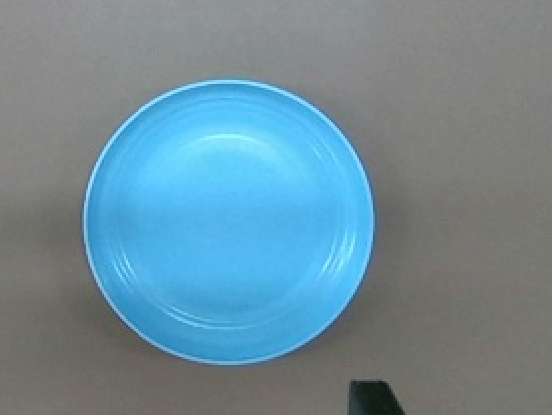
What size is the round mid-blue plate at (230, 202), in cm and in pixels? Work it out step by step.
Actual span ≈ 19.5 cm
Edges: (84, 222), (373, 222)
Span in the image = 373 - 84 = 289 px
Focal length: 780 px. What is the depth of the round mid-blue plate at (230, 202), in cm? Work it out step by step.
Depth = focal length · actual span / span in the image = 780 · 19.5 / 289 = 52.6 cm
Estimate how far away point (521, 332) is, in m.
0.548
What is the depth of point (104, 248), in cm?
53.1
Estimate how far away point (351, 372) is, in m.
0.554
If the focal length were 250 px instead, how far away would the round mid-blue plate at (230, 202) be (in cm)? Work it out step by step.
Depth = focal length · actual span / span in the image = 250 · 19.5 / 289 = 16.9 cm
